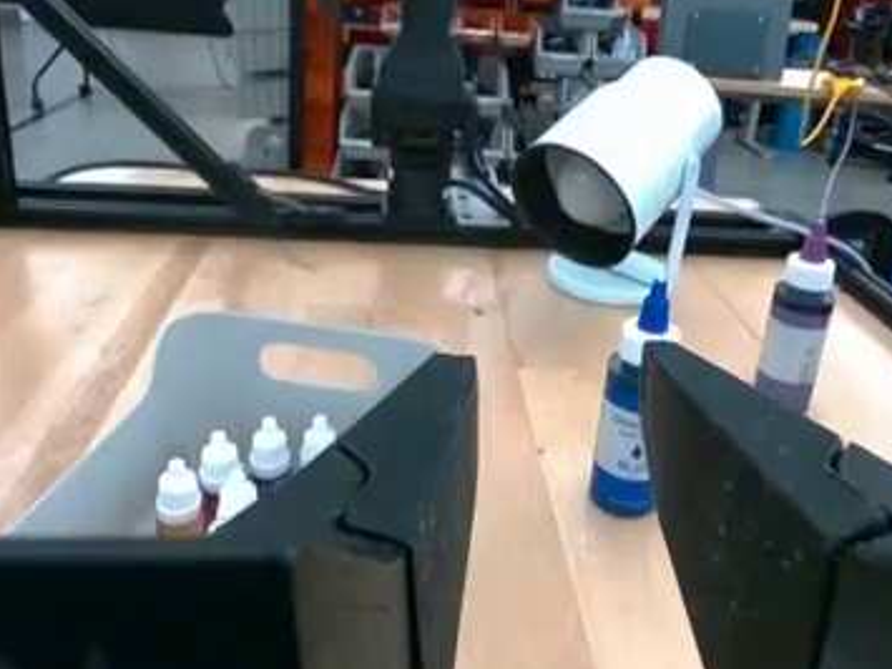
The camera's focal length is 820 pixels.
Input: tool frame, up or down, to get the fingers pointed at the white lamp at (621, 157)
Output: down
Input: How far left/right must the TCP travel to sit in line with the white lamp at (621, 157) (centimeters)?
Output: right by 7.9
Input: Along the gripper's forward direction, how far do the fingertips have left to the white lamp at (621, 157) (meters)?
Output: 0.418
